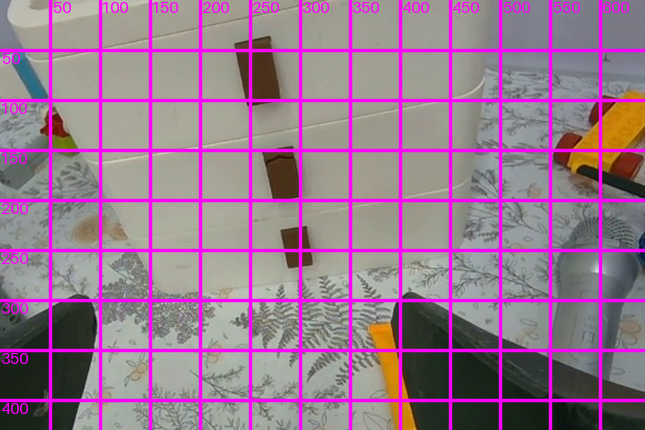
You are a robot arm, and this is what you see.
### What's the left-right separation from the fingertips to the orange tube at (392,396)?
Roughly 98 mm right.

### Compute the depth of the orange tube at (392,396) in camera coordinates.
I'd say 347 mm.

